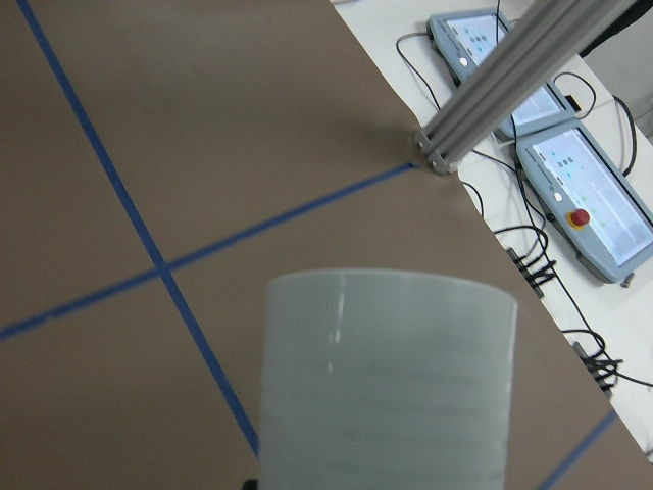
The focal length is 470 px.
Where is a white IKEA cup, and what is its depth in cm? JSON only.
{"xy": [389, 362], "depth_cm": 9.2}
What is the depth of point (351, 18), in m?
0.879
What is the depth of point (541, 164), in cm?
84.7
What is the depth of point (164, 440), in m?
0.397
